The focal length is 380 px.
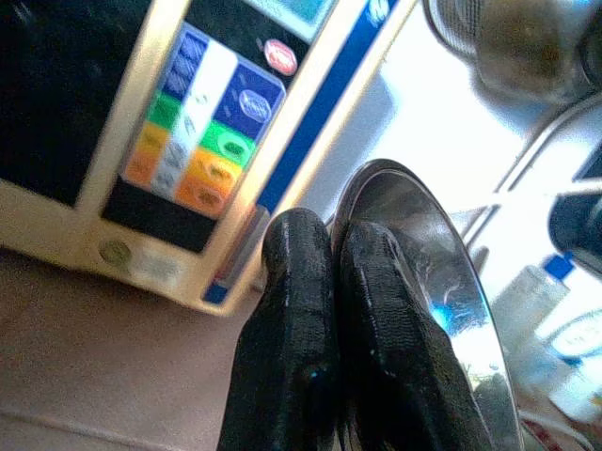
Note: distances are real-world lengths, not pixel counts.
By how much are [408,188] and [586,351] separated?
1.765 ft

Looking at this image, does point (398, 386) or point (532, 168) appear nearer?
point (398, 386)

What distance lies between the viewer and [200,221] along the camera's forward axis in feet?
0.81

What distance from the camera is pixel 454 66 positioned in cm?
41.3

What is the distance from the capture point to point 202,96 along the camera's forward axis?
0.21 meters

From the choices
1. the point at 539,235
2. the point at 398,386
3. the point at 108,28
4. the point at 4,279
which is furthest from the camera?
the point at 539,235

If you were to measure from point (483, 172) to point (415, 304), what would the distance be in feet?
1.48

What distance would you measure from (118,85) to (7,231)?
113mm

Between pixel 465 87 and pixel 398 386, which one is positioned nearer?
pixel 398 386

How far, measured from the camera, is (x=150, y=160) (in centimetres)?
22.3

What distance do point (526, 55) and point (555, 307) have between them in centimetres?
32.1

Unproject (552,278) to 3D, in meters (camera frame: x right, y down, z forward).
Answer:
(0.317, 0.068, 0.484)

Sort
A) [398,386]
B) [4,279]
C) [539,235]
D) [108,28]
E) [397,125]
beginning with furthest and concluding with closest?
1. [539,235]
2. [397,125]
3. [4,279]
4. [108,28]
5. [398,386]

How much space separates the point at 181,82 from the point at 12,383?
0.17m

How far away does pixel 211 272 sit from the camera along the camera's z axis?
0.868 feet

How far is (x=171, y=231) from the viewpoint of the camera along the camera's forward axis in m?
0.24

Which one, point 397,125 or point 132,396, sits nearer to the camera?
point 132,396

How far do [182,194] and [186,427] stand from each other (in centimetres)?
13.5

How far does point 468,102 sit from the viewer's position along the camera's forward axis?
1.410ft

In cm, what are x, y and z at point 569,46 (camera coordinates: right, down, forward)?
(22.7, -15.4, 32.5)

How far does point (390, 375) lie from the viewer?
5.6 cm

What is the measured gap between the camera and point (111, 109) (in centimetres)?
20.8

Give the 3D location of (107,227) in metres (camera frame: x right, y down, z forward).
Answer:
(-0.122, 0.002, 0.236)
